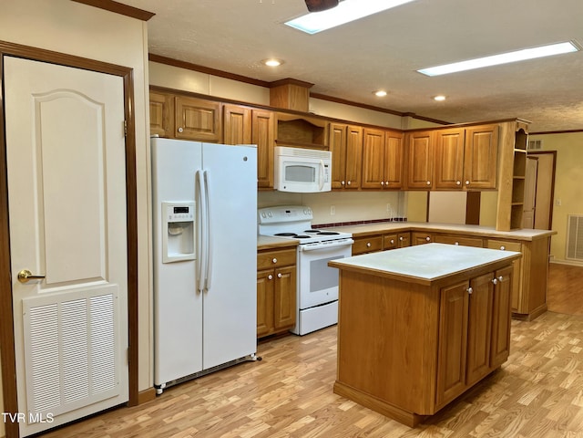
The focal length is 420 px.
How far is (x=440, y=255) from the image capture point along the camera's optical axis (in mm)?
3033

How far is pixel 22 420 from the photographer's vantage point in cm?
224

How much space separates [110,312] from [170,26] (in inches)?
73.8

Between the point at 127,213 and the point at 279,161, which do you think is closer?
the point at 127,213

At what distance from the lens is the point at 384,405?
2.57 meters

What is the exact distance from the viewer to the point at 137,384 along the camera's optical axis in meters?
2.67

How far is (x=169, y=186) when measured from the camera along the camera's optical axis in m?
2.77

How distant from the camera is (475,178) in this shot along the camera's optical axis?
4934mm

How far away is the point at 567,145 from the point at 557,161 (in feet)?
0.97

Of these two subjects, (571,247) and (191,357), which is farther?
(571,247)

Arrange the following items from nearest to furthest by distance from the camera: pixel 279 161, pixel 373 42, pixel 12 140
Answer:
pixel 12 140 < pixel 373 42 < pixel 279 161

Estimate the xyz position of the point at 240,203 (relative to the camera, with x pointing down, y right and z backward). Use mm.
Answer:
(-121, -392, -3184)

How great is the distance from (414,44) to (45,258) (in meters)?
2.82

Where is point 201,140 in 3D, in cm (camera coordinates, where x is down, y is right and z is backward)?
(-66, -75, -350)

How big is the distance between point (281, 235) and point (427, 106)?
9.13 ft

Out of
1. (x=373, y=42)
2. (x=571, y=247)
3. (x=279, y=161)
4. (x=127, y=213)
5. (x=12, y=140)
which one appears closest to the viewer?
(x=12, y=140)

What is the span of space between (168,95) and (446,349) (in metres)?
2.66

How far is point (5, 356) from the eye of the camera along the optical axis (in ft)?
7.11

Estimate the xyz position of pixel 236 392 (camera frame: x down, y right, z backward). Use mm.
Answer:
(1184, -376, -2852)

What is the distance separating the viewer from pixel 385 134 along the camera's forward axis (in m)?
5.30

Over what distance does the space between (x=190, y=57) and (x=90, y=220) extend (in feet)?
5.62

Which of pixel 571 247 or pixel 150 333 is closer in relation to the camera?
pixel 150 333

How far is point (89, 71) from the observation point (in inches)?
93.5
